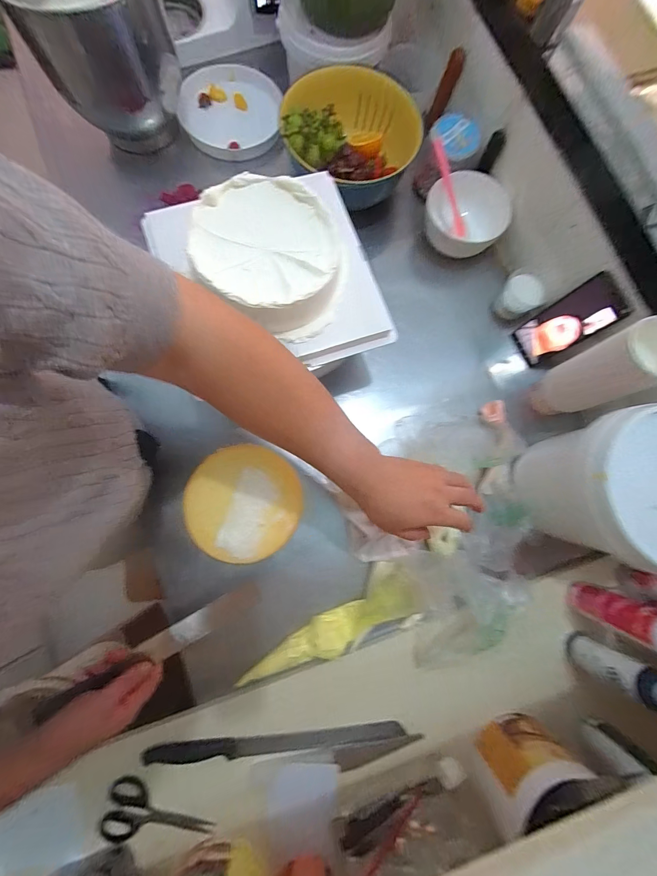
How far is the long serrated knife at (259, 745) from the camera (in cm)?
45.1
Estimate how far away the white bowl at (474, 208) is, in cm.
59.3
